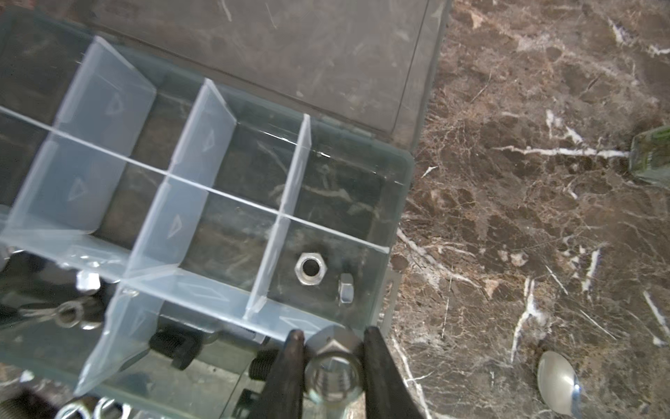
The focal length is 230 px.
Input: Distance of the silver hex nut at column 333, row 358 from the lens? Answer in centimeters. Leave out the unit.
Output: 8.6
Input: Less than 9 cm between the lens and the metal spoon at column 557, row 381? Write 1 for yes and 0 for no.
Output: 0
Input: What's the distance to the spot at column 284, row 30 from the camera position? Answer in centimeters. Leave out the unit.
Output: 22.2
